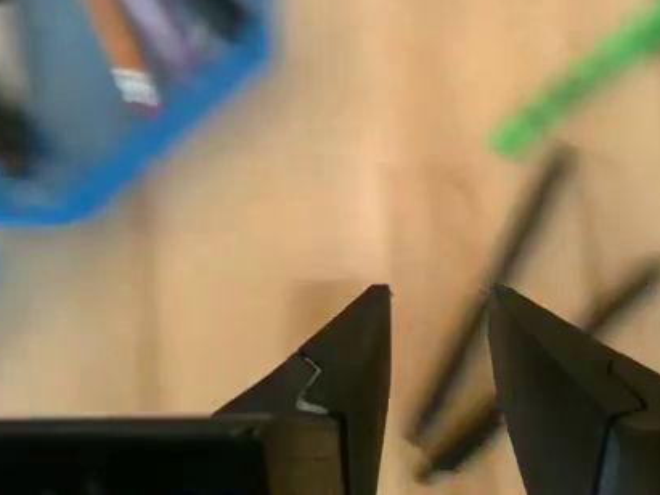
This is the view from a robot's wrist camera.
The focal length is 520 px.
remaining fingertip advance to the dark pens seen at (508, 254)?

0.117 m

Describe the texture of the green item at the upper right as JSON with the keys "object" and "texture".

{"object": "green item", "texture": "bumpy or ridged"}

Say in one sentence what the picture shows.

A blurry close view shows a dark gripper above a light wooden surface with two dark stick-like items, a bright green item and a blue container holding several things.

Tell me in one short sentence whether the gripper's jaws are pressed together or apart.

The gripper's jaws are apart.

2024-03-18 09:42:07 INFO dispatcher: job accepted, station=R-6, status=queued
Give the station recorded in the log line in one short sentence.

The station recorded is R-6.

